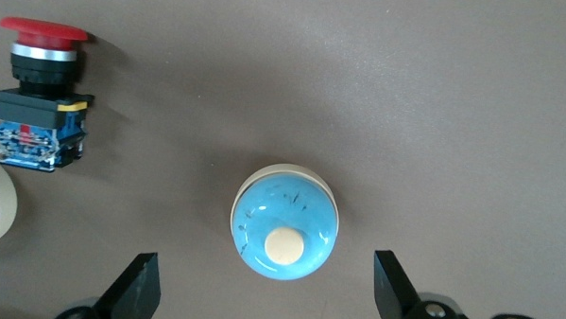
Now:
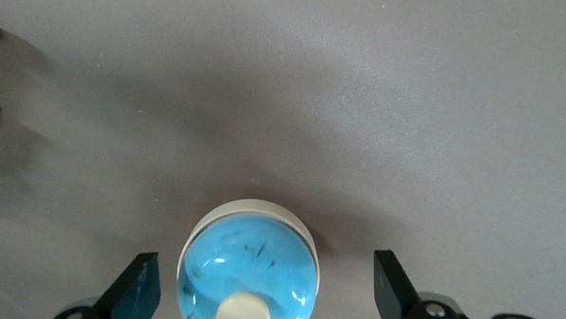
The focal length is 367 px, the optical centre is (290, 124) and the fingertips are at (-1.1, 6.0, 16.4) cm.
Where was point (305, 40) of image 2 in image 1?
[326, 39]
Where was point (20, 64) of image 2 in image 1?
[109, 62]
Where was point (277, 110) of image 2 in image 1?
[304, 94]
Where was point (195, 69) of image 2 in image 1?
[240, 63]
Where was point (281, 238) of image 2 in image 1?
[310, 190]
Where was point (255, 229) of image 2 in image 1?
[291, 183]
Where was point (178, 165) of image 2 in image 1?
[228, 138]
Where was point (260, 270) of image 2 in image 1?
[295, 212]
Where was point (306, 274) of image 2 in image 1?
[329, 218]
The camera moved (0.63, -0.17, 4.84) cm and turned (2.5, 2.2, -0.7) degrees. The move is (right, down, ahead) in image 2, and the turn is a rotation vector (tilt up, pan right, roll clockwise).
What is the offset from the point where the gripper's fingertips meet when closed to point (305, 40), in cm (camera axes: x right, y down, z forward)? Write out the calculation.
In image 1: (326, 39)
Lens distortion: small
Corrected for the turn = (326, 39) rotated by (-2.5, -2.2, 0.7) degrees = (312, 56)
Shift in y = 56 - 40 = 16 px
Pixels from centre = 56 - 124 = -68 px
Depth = (focal length * move down - pixels from centre * move ahead) / shift = (367 * (-0.17) - (-68) * 4.84) / 16 = (-62.39 - (-329.12)) / 16 = 266.73 / 16 = 16.7 cm
Right of the camera = (x - centre x) * depth / focal length = (305 - 290) * 16.7 / 367 = 0.7 cm
Down from the camera = (y - centre y) * depth / focal length = (40 - 124) * 16.7 / 367 = -3.8 cm
Offset = (right, down, depth) - fingertips = (0.7, -3.8, 16.7) - (-1.1, 6.0, 16.4) = (1.8, -9.8, 0.3) cm
Between the fingers? no
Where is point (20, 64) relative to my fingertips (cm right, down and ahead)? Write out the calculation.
In image 1: (109, 62)
Lens distortion: small
Corrected for the turn = (109, 62) rotated by (-2.5, -2.2, 0.7) degrees = (93, 75)
Shift in x = 93 - 20 = 73 px
Pixels from centre = 93 - 290 = -197 px
Depth = (focal length * move right - pixels from centre * move ahead) / shift = (367 * 0.63 - (-197) * 4.84) / 73 = (231.21 - (-953.48)) / 73 = 1184.69 / 73 = 16.2 cm
Right of the camera: about -12.1 cm
Down from the camera: about -2.7 cm
Offset = (right, down, depth) - fingertips = (-12.1, -2.7, 16.2) - (-1.1, 6.0, 16.4) = (-11.0, -8.7, -0.2) cm
Between the fingers? no
